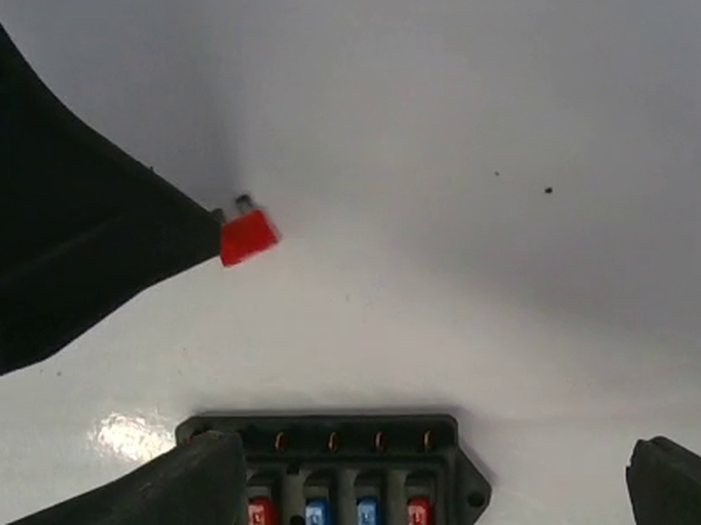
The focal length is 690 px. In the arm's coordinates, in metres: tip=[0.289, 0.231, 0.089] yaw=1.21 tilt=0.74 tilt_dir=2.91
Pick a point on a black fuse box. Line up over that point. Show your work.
Black fuse box: pixel (352, 494)
Where the gripper would land: (461, 388)
Gap right in the image ≈ -0.030 m
Gap up in the image ≈ -0.027 m
Image right, in the arm's axes = (cos(yaw), sin(yaw)) = (cos(1.21), sin(1.21)) = (0.353, 0.936)
Image up, in the arm's axes = (-sin(yaw), cos(yaw)) = (-0.936, 0.353)
Move = gap right × image right + gap up × image up = -0.030 × (0.353, 0.936) + (-0.027) × (-0.936, 0.353) = (0.015, -0.038) m
New position = tip + move = (0.289, 0.231) + (0.015, -0.038) = (0.304, 0.193) m
Length of the move = √(0.015² + (-0.038)²) = 0.041 m
Lined up already (within 0.02 m)? 0.041 ≥ 0.02, so no
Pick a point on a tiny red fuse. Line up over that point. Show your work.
Tiny red fuse: pixel (418, 506)
Where the gripper would land: (461, 388)
Gap right in the image ≈ -0.009 m
Gap up in the image ≈ -0.028 m
Image right, in the arm's axes = (cos(yaw), sin(yaw)) = (cos(1.21), sin(1.21)) = (0.353, 0.936)
Image up, in the arm's axes = (-sin(yaw), cos(yaw)) = (-0.936, 0.353)
Move = gap right × image right + gap up × image up = -0.009 × (0.353, 0.936) + (-0.028) × (-0.936, 0.353) = (0.023, -0.018) m
New position = tip + move = (0.289, 0.231) + (0.023, -0.018) = (0.312, 0.213) m
Length of the move = √(0.023² + (-0.018)²) = 0.029 m
Lined up already (within 0.02 m)? 0.029 ≥ 0.02, so no
